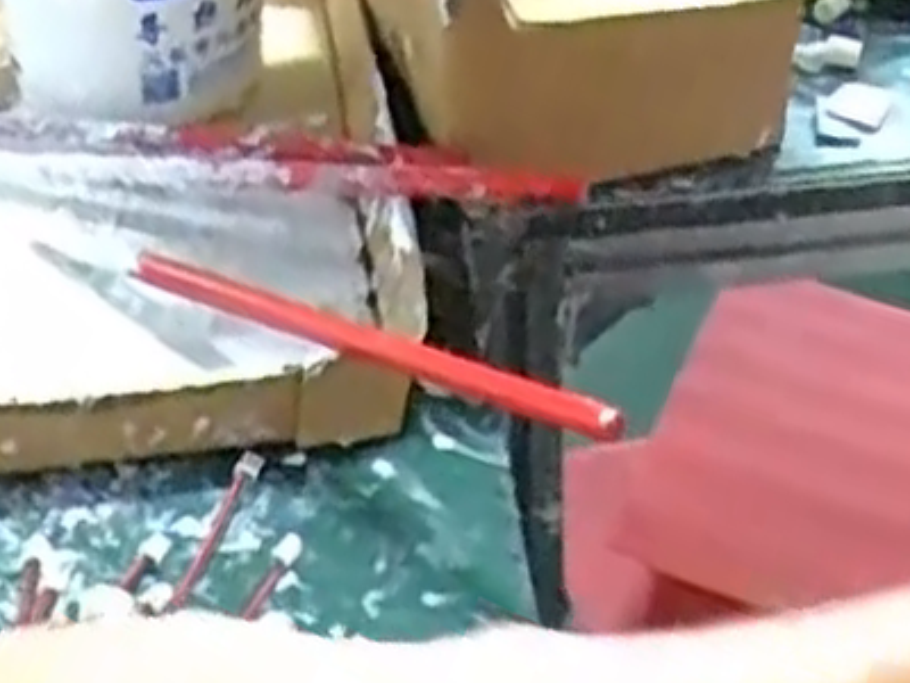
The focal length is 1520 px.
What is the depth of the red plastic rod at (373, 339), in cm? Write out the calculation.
Opposite edges: (131, 268), (624, 429)
Actual size ~ 15.9 cm
Size in pixels = sqrt((624 - 131)**2 + (429 - 268)**2) = 519 px
Depth = focal length * actual size / size in pixels = 1520 * 15.9 / 519 = 46.6 cm
